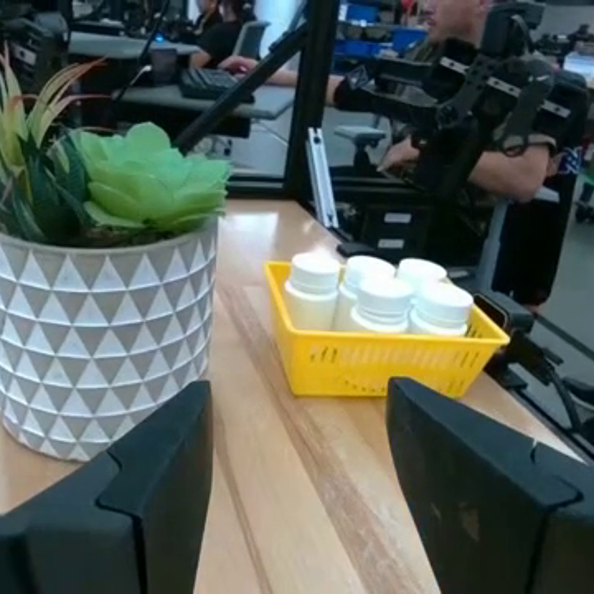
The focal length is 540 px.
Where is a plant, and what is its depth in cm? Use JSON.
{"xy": [89, 190], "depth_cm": 23.9}
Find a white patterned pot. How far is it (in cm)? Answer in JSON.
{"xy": [98, 314], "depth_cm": 24.7}
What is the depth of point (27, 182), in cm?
23.5
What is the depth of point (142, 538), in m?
0.06
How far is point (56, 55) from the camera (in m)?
0.52
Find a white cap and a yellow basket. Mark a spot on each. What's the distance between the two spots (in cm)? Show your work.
White cap: pixel (314, 266), depth ≈ 38.7 cm
Yellow basket: pixel (339, 363), depth ≈ 35.2 cm
Offset across the image ≈ 6.7 cm
Depth offset = 38.7 - 35.2 = 3.5 cm
Straight-line distance = √(offset across the image² + depth offset²) = √(6.7² + 3.5²) = 7.6 cm
